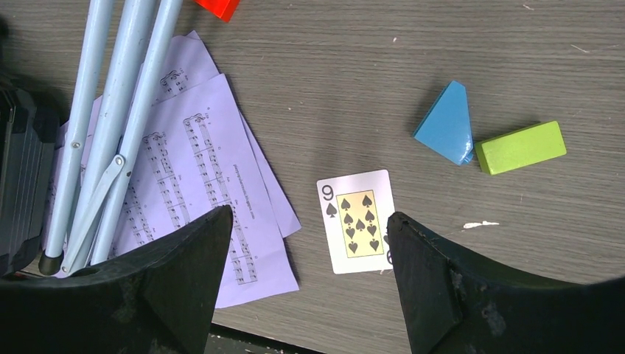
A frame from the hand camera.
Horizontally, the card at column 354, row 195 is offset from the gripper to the right.
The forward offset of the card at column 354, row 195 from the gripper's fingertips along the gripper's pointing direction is 84 mm.
